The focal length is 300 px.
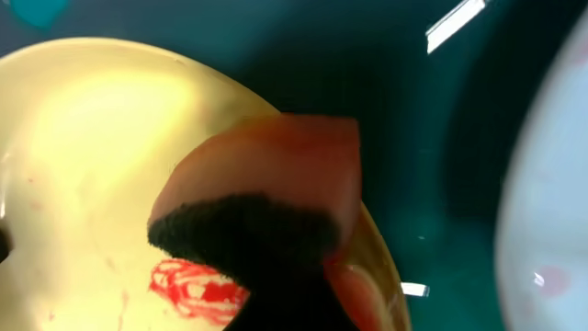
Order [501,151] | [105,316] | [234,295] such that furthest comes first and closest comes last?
[105,316]
[234,295]
[501,151]

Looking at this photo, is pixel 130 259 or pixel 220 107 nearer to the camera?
pixel 220 107

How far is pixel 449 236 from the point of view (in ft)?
0.306

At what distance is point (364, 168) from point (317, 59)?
0.120 ft

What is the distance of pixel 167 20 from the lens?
0.315ft

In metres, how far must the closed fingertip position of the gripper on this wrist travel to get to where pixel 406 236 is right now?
0.039

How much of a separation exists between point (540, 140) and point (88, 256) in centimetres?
16.6

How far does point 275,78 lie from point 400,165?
0.155 ft

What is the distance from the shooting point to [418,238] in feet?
0.315

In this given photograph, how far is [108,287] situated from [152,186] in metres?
0.055

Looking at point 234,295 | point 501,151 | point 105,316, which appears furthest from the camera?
point 105,316

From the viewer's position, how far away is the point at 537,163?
81 millimetres

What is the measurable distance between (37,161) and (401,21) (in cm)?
14.1

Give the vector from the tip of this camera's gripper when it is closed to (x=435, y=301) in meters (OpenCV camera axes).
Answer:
(0.049, 0.011, 0.005)

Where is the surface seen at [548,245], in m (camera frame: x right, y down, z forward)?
(0.071, 0.022, 0.082)

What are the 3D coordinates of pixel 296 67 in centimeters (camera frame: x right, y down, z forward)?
(0.2, -3.0, 9.2)

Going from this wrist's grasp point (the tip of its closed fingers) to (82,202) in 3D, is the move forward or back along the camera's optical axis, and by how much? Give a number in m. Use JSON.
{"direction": "forward", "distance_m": 0.023}

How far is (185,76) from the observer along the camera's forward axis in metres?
0.094

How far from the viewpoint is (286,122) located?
0.282ft

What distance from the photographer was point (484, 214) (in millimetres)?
89

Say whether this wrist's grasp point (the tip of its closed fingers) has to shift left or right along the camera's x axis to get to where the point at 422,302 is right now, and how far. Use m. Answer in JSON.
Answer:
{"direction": "right", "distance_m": 0.045}

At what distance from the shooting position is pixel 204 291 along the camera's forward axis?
0.372 ft

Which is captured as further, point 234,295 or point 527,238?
point 234,295

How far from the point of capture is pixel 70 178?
0.116 meters

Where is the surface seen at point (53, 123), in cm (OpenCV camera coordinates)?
(-8.9, -1.5, 11.0)

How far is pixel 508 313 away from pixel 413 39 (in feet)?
0.294
